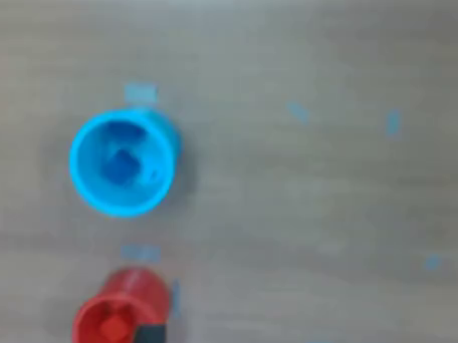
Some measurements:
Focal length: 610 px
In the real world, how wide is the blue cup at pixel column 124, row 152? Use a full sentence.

The blue cup at pixel column 124, row 152 is roughly 10.0 centimeters across.

